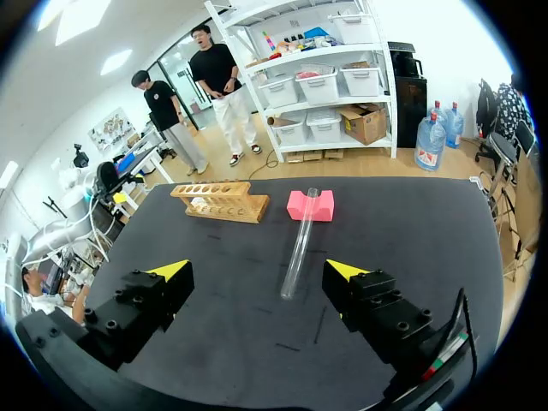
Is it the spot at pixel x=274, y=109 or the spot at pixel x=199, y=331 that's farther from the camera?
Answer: the spot at pixel x=274, y=109
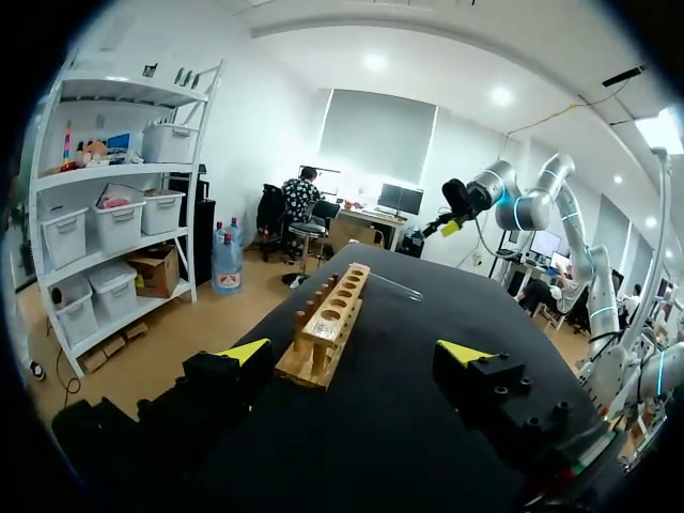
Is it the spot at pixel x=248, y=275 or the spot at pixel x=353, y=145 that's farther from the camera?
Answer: the spot at pixel x=353, y=145
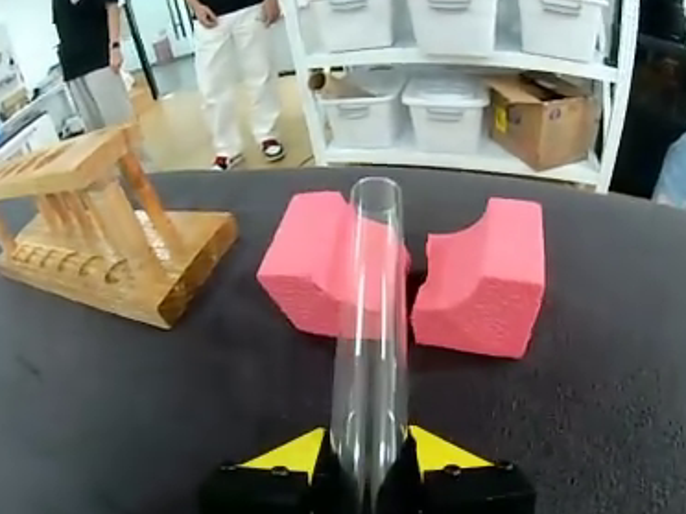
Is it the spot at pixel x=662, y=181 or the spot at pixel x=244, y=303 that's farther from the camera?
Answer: the spot at pixel x=662, y=181
